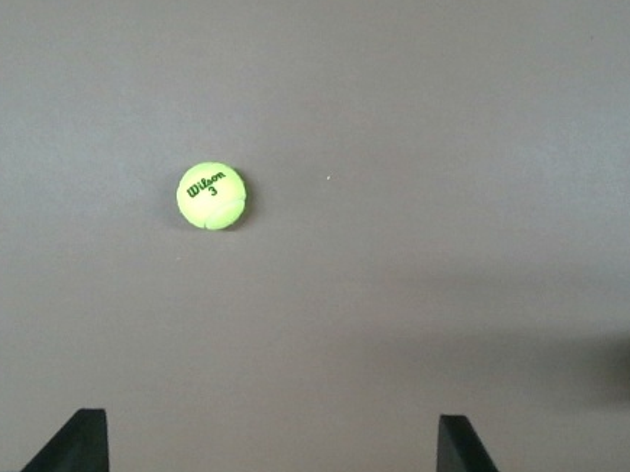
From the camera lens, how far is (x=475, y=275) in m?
0.618

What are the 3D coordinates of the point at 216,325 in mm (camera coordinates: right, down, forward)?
(-108, 98, 614)

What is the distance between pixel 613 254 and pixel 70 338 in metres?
0.605

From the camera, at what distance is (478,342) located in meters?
0.621

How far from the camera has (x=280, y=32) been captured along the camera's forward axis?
0.601 metres

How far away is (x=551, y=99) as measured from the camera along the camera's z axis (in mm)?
610

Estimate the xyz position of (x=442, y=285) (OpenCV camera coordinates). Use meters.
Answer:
(0.140, 0.055, 0.617)

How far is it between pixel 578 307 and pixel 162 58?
0.530m

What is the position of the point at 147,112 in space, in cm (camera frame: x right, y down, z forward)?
(-18.1, -13.4, 60.2)

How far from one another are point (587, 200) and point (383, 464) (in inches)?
14.51

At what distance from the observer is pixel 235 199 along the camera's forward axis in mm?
558

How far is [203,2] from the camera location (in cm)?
59.8

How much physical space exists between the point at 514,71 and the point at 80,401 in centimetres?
59.8

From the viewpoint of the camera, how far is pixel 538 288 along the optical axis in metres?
0.620

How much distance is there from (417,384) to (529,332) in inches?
5.36

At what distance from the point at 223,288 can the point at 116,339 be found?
0.131 m

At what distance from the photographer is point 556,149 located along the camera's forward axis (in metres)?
0.613

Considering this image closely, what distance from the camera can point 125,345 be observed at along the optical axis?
24.15 inches
